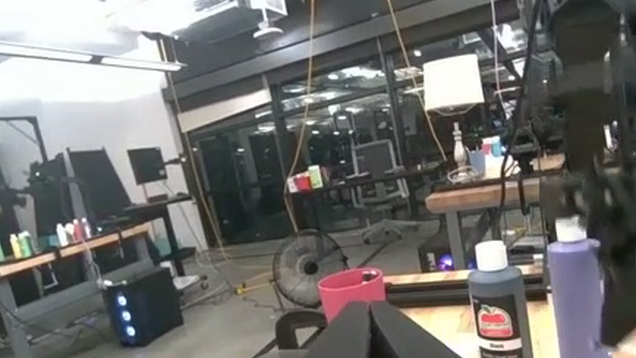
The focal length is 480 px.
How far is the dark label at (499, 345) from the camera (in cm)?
42.5
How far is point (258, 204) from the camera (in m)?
5.344
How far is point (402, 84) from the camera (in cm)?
464.0
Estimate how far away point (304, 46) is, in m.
4.875
